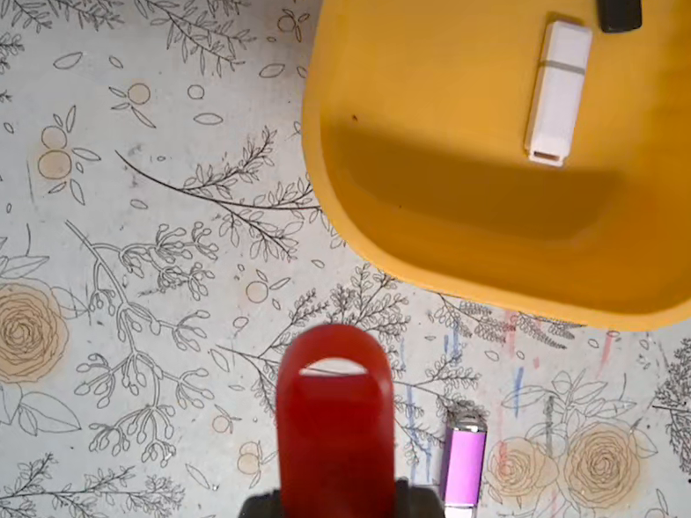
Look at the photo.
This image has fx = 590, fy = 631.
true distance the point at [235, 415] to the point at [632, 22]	0.23 m
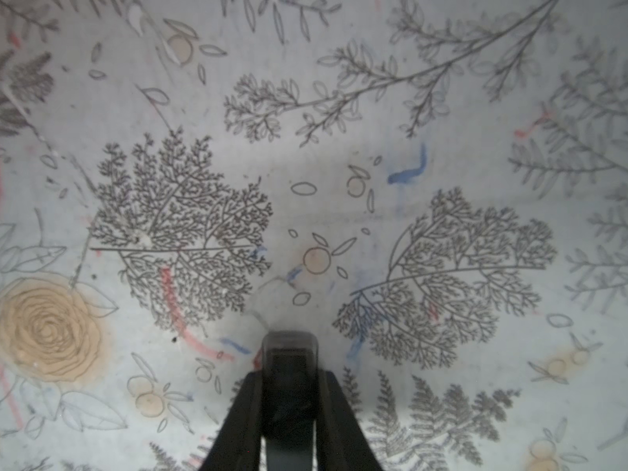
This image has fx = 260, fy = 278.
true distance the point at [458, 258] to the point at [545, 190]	0.03 m
